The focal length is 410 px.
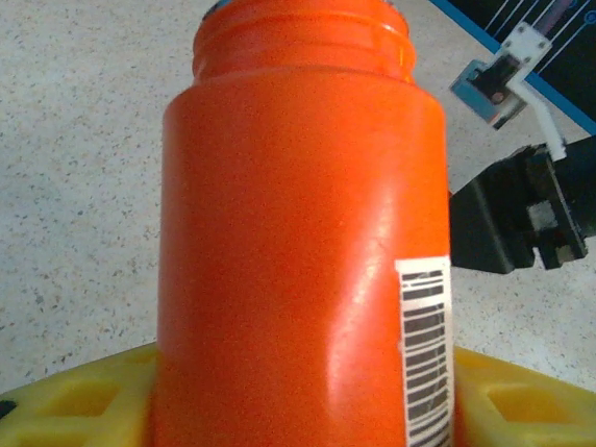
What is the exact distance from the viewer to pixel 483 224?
0.768 ft

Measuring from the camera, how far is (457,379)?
6.8 centimetres

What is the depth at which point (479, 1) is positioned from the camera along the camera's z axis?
637mm

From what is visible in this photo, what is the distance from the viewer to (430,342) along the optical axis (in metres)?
0.059

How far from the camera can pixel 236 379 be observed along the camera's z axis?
0.054 meters

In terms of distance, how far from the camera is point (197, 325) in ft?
0.187

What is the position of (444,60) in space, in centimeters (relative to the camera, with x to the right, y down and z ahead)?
(19.6, -21.8, 53.6)

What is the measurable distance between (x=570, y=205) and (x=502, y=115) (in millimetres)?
63

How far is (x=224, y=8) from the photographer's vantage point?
61 mm

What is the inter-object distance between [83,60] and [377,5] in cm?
36.3

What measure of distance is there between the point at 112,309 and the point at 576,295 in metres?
0.393

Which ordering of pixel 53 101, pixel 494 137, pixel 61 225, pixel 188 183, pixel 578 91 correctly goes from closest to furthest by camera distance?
pixel 188 183, pixel 61 225, pixel 53 101, pixel 494 137, pixel 578 91

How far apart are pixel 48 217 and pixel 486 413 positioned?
283 millimetres

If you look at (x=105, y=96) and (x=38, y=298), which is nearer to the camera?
(x=38, y=298)

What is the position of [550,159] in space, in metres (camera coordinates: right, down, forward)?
(0.134, -0.034, 0.213)

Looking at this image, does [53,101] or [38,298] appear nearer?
[38,298]

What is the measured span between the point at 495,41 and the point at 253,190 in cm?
73.1

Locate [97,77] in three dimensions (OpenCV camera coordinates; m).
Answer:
(-0.171, -0.125, 0.340)

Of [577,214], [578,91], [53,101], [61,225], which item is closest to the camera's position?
[577,214]

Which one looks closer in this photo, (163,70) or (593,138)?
(593,138)

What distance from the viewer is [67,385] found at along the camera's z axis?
6.6 cm

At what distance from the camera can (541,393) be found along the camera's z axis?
0.208 feet
